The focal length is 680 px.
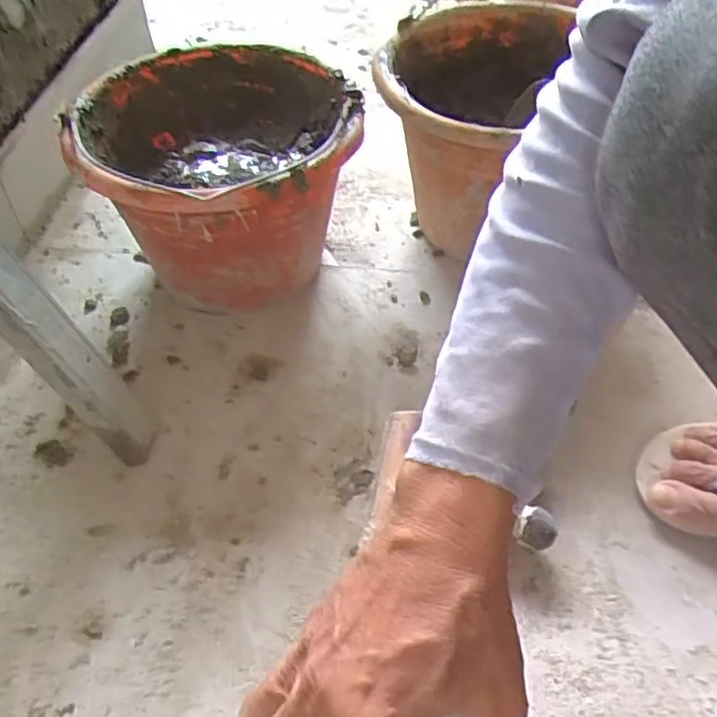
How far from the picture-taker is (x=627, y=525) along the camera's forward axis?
0.481 meters

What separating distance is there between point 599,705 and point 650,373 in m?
0.268

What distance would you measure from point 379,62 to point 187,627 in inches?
17.62

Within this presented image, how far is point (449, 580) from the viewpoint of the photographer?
261 mm

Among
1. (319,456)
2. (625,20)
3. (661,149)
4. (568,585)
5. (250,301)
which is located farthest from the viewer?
(250,301)

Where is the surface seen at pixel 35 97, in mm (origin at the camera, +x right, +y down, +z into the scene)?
(-304, -246, 644)

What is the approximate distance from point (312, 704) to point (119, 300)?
44.8 cm

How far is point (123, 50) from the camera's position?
0.791 metres

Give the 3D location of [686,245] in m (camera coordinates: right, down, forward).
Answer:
(0.095, -0.033, 0.199)

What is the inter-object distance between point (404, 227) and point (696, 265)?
499 mm

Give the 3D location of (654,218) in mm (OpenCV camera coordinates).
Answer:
(89, -42, 206)

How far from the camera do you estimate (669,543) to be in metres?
0.475

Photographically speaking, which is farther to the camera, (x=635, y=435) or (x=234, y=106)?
(x=234, y=106)

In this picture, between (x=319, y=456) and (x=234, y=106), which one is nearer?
(x=319, y=456)

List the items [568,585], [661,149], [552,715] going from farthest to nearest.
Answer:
[568,585] > [552,715] > [661,149]

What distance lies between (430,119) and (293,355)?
21.9 cm

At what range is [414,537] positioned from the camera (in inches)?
10.73

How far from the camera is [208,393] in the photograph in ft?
1.816

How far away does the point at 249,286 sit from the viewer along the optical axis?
579 millimetres

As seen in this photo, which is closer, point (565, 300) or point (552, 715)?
point (565, 300)

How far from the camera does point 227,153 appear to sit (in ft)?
1.942

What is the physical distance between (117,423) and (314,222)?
0.718 feet

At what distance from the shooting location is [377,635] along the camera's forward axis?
0.259m
